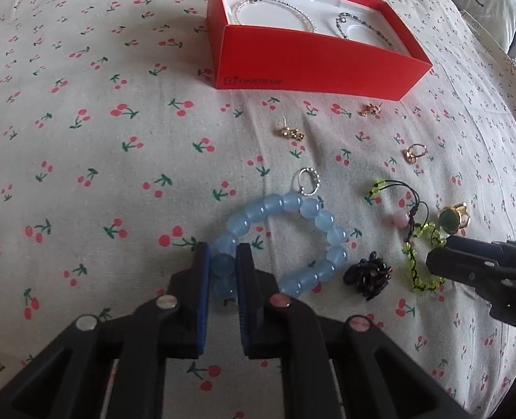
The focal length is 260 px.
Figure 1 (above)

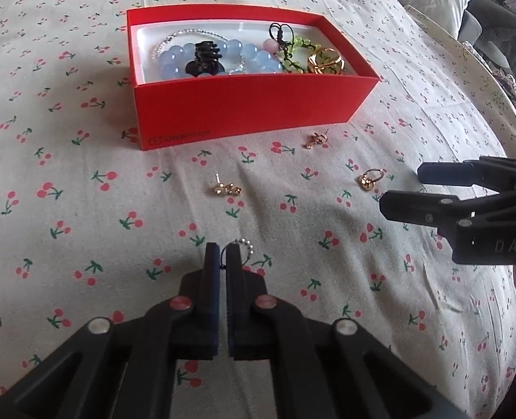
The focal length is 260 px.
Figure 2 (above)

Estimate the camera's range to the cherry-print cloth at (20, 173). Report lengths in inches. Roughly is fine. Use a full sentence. The distance from the camera to the cherry-print cloth at (20, 173) is 4 in.
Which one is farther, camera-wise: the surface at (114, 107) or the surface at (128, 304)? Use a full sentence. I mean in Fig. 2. Seen from the camera, of the surface at (114, 107) and the surface at (128, 304) the further one is the surface at (114, 107).
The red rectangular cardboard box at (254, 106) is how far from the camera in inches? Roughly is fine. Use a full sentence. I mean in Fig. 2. The camera is separated from the red rectangular cardboard box at (254, 106) by 6 in.
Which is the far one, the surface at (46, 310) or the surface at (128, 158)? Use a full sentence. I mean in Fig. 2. Comparing the surface at (128, 158) and the surface at (46, 310), the more distant object is the surface at (128, 158).
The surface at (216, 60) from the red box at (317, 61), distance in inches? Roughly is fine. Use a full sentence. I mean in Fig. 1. The direct distance between the surface at (216, 60) and the red box at (317, 61) works out to 3 in.
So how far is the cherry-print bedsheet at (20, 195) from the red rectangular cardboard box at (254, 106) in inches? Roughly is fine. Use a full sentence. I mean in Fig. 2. The vector from the cherry-print bedsheet at (20, 195) to the red rectangular cardboard box at (254, 106) has a length of 6 in.
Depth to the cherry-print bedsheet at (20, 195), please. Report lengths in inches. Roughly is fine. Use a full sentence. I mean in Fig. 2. In camera coordinates, the cherry-print bedsheet at (20, 195) has a depth of 4 in.
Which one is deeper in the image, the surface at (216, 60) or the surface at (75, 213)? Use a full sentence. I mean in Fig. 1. Depth comparison of the surface at (75, 213) and the surface at (216, 60): the farther is the surface at (216, 60).
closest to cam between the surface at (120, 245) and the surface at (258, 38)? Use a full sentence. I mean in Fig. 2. Out of the surface at (120, 245) and the surface at (258, 38), closest to the camera is the surface at (120, 245).
